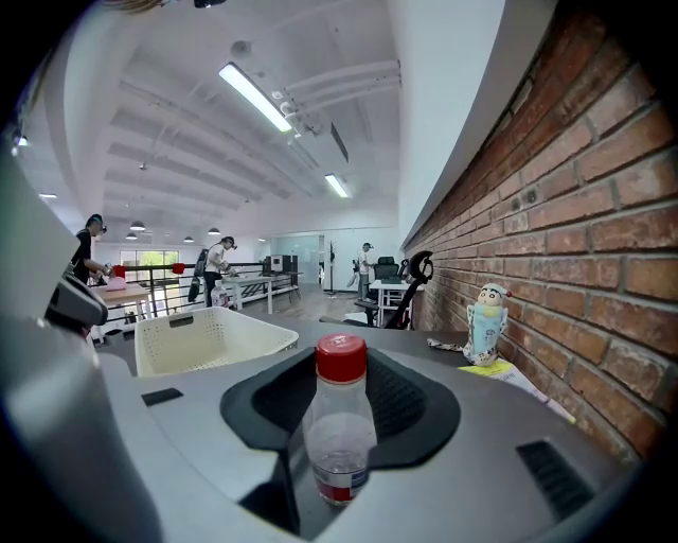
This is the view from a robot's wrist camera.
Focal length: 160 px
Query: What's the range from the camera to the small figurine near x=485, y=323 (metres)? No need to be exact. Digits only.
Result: 0.32
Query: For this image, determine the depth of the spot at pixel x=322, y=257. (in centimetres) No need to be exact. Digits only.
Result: 533
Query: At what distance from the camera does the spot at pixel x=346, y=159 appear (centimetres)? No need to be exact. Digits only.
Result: 247
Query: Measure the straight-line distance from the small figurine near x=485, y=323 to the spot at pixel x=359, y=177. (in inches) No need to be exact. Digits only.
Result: 168
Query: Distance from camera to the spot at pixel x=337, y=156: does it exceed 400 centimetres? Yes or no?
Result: No.
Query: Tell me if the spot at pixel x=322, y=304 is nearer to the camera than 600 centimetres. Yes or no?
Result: Yes.
